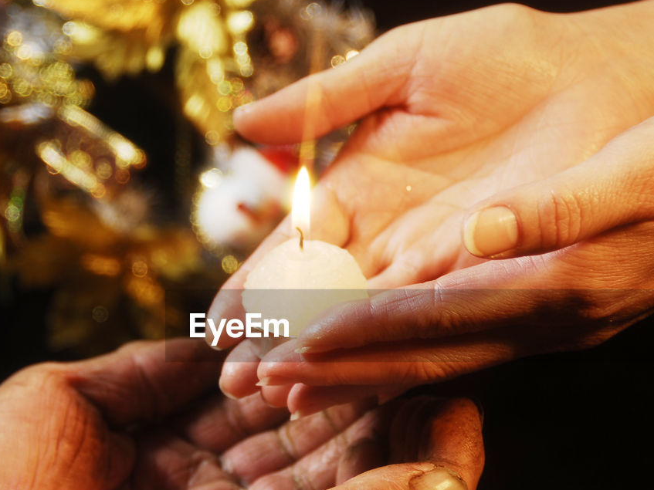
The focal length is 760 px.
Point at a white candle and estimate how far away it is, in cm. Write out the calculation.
Pixel: (303, 272)
Edge pixels: (291, 335), (305, 167)
Apparent size = sqrt((305 - 291)^2 + (335 - 167)^2) = 169 px
Real size: about 5.6 cm
Depth = focal length * real size / apparent size = 760 * 5.6 / 169 = 25.2 cm
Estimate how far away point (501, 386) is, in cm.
35.2
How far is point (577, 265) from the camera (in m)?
0.229
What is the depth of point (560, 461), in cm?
34.8
